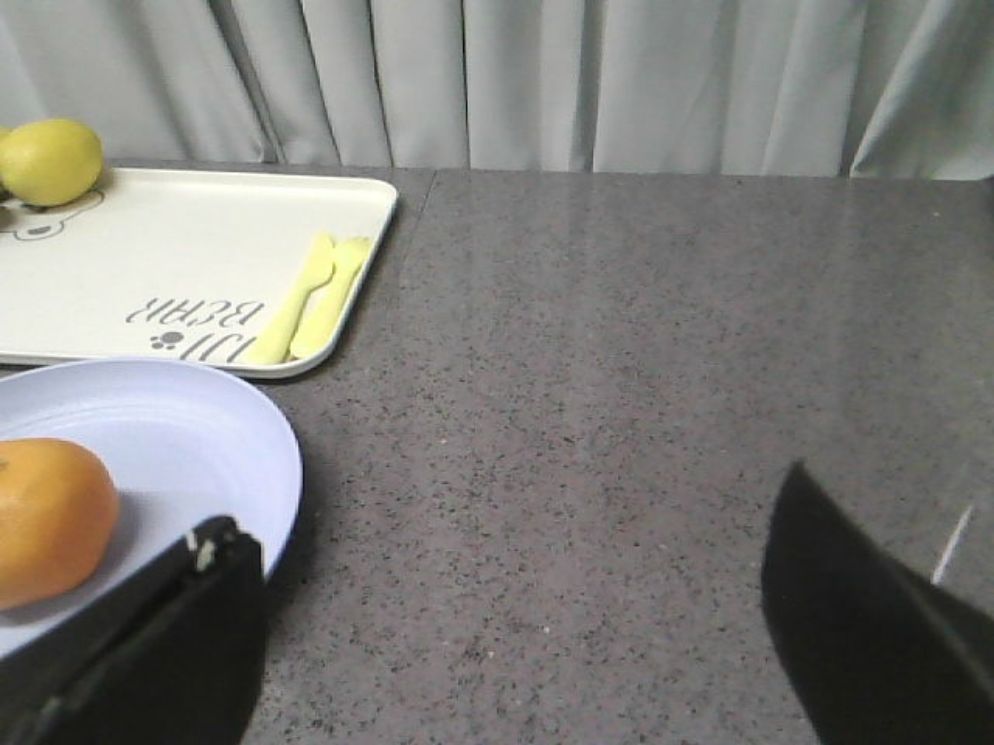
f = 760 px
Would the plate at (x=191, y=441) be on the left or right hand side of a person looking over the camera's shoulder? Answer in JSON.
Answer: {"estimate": "left"}
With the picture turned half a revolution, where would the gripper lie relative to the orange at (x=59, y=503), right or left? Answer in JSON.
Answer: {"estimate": "left"}
